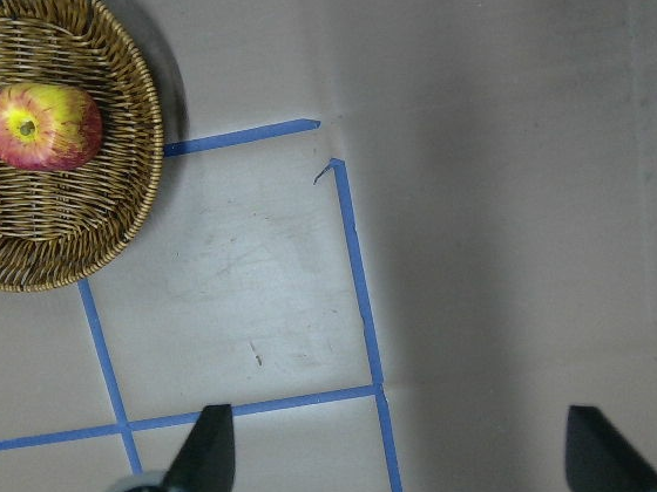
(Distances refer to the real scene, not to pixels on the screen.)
how far is it pixel (284,382) to pixel (190,16)
=> About 12.3 in.
how far is it pixel (296,335) to pixel (547,202)
=> About 9.4 in.
how far is it pixel (340,467) to pixel (447,11)
=> About 15.8 in.
How far off is pixel (190,16) from whoever took this picture?
=> It's roughly 16.6 in from the lens.
How far does the camera sit from pixel (296,335)?
=> About 18.6 in from the camera.
From the viewpoint of this shot, is pixel (284,382) under 10 in away?
=> No
